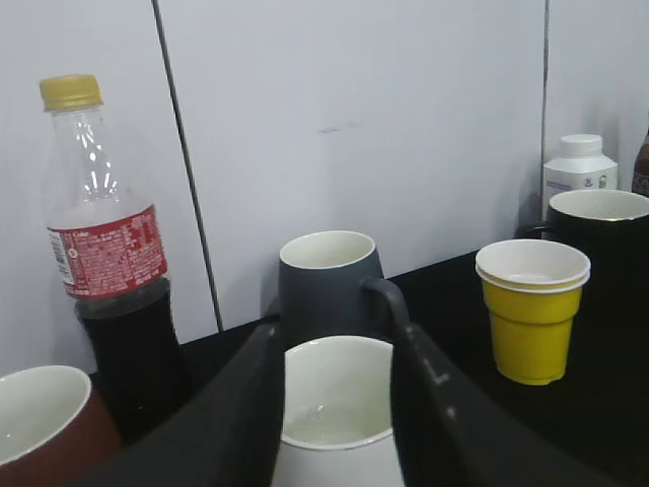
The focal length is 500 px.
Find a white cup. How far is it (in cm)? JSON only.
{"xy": [355, 446], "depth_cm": 20.4}
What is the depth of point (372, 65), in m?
0.47
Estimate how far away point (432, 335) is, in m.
0.42
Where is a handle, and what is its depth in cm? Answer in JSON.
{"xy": [532, 230], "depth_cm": 44.1}
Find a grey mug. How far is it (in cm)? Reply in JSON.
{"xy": [335, 289], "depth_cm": 37.1}
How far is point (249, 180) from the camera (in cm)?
44.0
